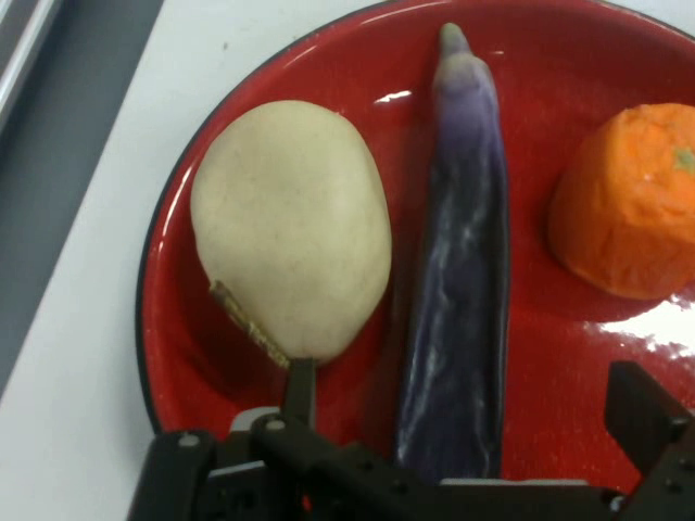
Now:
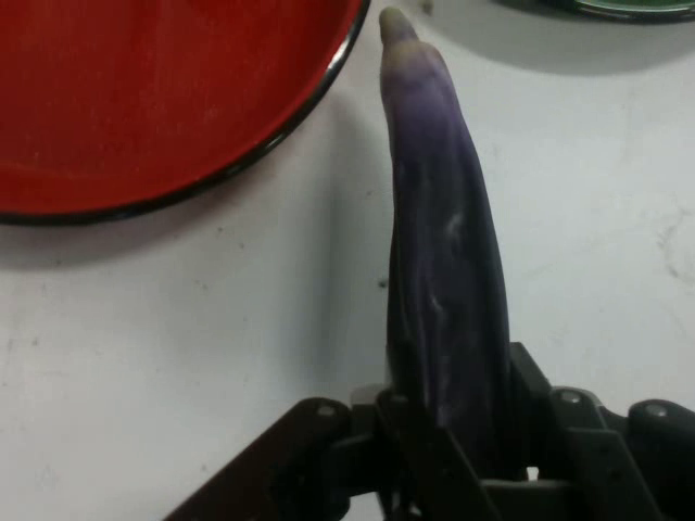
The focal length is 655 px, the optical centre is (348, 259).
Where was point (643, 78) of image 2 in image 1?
out of view
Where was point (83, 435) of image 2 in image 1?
out of view
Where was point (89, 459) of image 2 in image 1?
out of view
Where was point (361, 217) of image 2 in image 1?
out of view
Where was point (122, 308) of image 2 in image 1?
out of view
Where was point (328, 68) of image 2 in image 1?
out of view
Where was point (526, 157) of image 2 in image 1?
out of view
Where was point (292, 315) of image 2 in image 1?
out of view
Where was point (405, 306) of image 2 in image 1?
moved
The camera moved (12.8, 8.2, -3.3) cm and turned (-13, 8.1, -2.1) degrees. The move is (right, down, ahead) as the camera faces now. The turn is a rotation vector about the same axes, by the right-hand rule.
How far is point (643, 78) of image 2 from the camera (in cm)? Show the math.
In image 1: out of view, so can't triangulate
Depth by eye ≈ 28.9 cm
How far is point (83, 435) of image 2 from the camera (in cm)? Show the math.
In image 1: out of view, so can't triangulate
Depth by eye ≈ 25.1 cm
